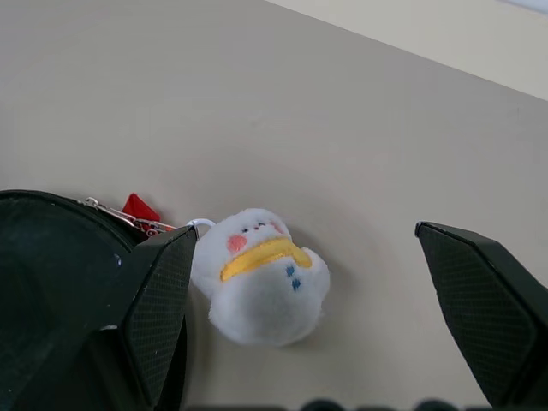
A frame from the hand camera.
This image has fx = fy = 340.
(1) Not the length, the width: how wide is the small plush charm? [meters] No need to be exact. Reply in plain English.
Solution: The small plush charm is roughly 0.06 m across.
